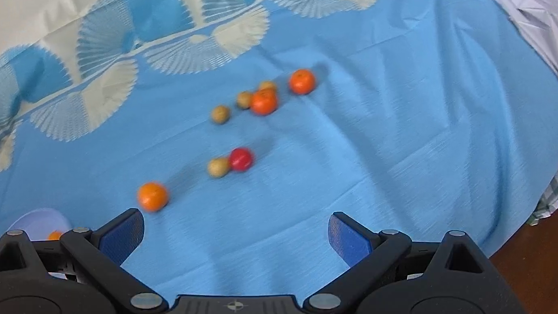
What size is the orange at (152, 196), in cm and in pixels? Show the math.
Real span ≈ 3.6 cm
Opposite edges: (146, 183), (159, 209)
Span in the image = √((159 − 146)² + (209 − 183)²) = 29 px
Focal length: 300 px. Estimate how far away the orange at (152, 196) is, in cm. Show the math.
Distance = focal length × real span / span in the image = 300 × 3.6 / 29 = 37.2 cm
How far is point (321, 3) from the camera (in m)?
0.570
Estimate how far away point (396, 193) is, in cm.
29.1
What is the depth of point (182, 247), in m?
0.325
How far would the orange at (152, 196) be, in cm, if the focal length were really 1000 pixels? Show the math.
Distance = focal length × real span / span in the image = 1000 × 3.6 / 29 = 124.1 cm
